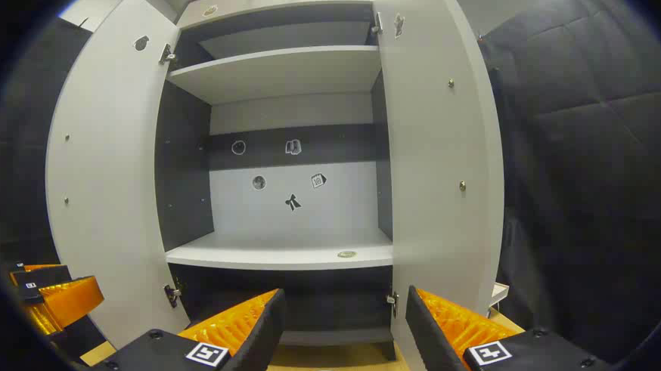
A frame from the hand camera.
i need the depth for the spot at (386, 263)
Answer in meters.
0.374 m

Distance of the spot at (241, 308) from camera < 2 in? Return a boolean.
False

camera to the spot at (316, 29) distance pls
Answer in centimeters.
50.3 cm

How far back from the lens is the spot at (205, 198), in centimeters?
62.0 cm

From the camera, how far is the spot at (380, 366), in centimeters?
38.1 cm

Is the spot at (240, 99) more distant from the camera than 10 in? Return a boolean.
True

